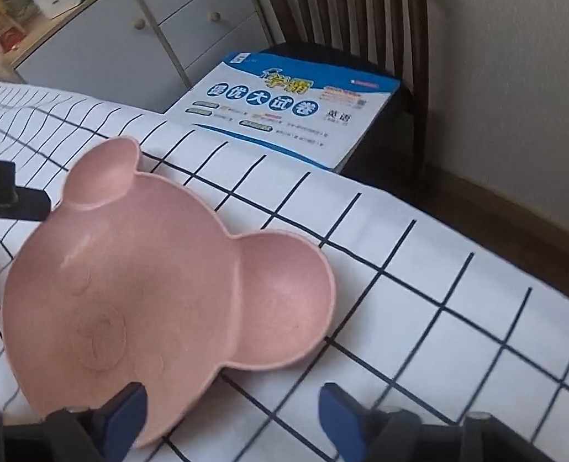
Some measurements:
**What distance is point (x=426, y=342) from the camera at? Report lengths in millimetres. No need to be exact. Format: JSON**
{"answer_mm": 186}

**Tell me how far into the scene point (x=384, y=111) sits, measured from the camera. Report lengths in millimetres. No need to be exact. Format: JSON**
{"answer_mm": 704}

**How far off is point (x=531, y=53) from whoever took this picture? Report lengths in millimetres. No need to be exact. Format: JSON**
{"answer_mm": 622}

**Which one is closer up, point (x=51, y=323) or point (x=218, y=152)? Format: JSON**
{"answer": "point (x=51, y=323)"}

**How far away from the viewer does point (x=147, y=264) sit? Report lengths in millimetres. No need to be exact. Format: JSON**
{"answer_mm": 247}

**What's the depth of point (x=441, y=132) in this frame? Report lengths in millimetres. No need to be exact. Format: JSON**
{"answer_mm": 958}

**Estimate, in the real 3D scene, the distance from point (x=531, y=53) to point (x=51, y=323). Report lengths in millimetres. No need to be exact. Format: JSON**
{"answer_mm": 840}

